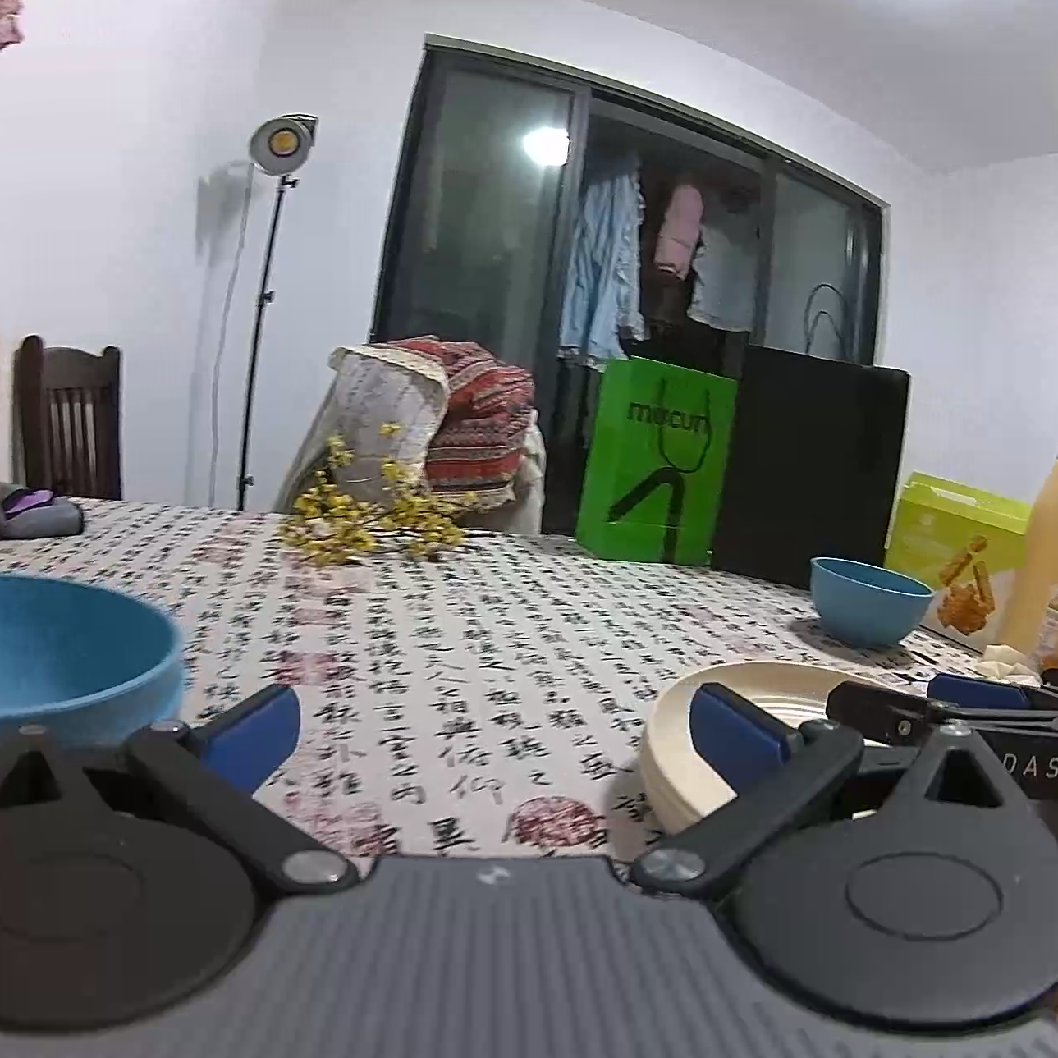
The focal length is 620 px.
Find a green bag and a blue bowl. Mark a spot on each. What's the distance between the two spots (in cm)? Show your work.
Green bag: at (655, 470), depth ≈ 82.8 cm
Blue bowl: at (864, 604), depth ≈ 54.8 cm
Gap across the image ≈ 22.7 cm
Depth gap = 82.8 - 54.8 = 28.0 cm
Distance = √(gap across the image² + depth gap²) = √(22.7² + 28.0²) = 36.0 cm
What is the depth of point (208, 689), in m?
0.336
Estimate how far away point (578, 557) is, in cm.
83.4
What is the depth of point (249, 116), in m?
1.733
